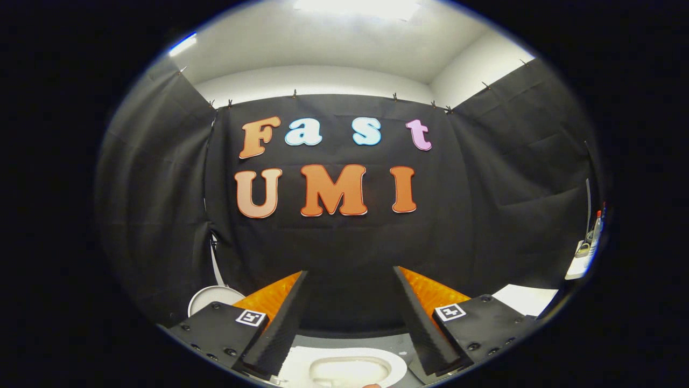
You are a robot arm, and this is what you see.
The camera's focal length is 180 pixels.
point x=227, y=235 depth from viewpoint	100.9 cm
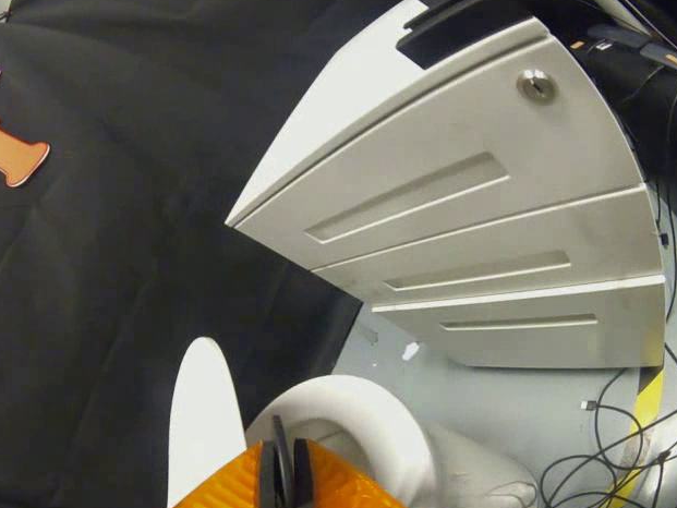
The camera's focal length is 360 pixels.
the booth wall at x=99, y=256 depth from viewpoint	86.1 cm
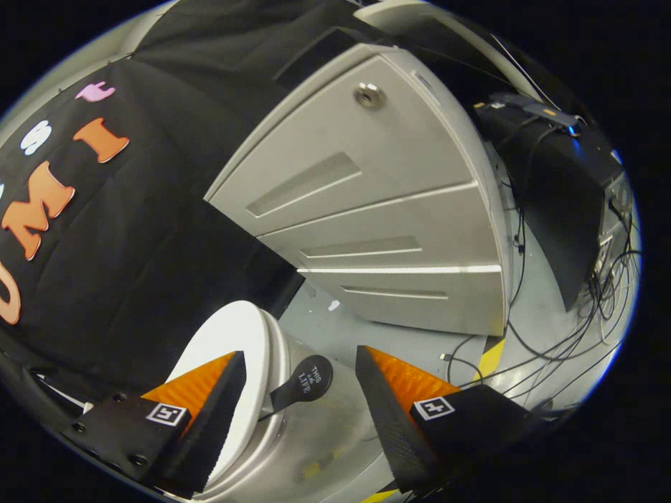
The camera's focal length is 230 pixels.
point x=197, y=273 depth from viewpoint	53.5 cm
